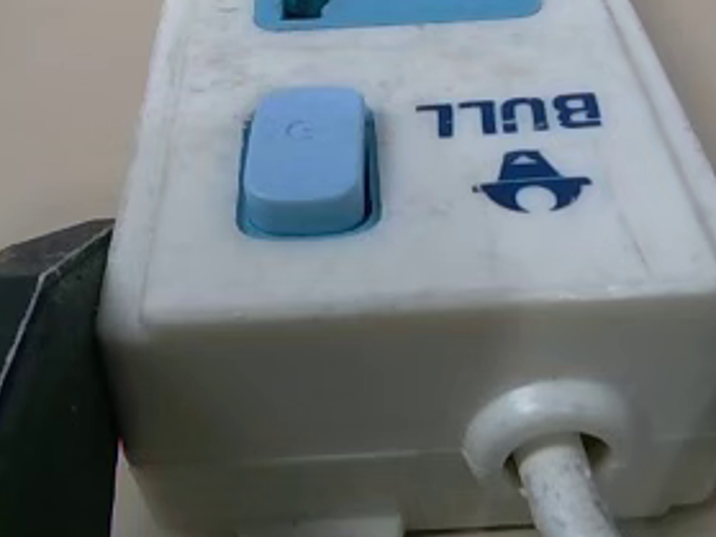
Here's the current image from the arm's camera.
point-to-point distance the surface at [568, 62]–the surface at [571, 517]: 4.6 centimetres
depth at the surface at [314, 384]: 8.5 centimetres
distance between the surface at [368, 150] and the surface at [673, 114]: 3.0 centimetres
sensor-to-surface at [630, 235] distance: 8.5 centimetres
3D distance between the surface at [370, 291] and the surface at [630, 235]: 2.2 centimetres
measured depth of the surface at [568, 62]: 10.4 centimetres
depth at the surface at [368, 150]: 9.3 centimetres
